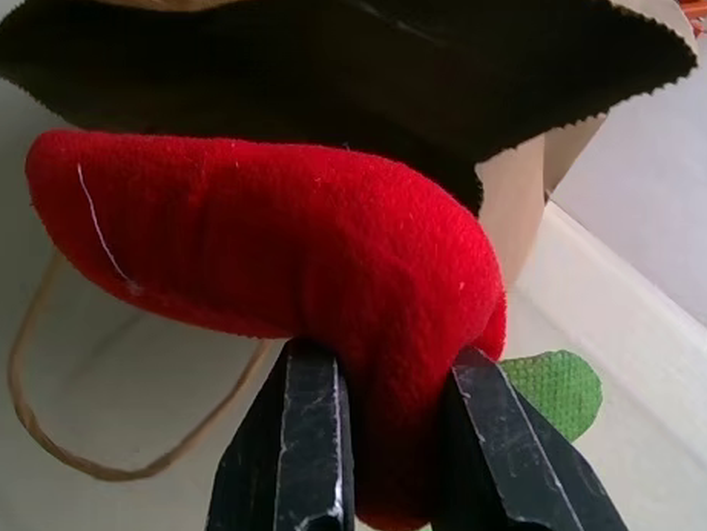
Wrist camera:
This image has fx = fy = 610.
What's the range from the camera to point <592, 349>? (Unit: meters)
0.246
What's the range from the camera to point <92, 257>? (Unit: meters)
0.101
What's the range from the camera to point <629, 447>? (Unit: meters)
0.228
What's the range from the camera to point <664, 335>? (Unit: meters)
0.257
